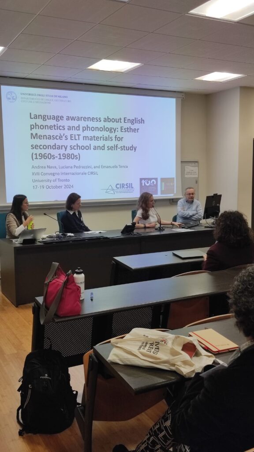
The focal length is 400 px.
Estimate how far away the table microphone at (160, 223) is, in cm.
531.2
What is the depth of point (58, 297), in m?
2.074
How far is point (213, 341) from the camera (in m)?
1.727
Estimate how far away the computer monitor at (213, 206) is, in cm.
566.4
